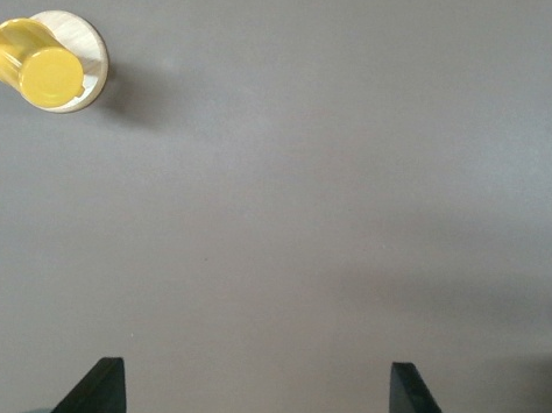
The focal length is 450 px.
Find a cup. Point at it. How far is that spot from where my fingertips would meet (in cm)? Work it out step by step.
Where the fingertips would meet: pixel (258, 387), depth ≈ 16.4 cm
Cup: pixel (28, 59), depth ≈ 43.9 cm
Ahead = object depth − fingertip depth = 43.9 − 16.4 = 27.5 cm
Right of the fingertips ≈ -24.3 cm
Down from the fingertips ≈ -21.6 cm
Distance = √(ahead² + right² + down²) = √(27.5² + (-24.3)² + (-21.6)²) = 42.6 cm
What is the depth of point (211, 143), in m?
0.601
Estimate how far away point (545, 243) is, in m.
0.595
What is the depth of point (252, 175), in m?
0.603
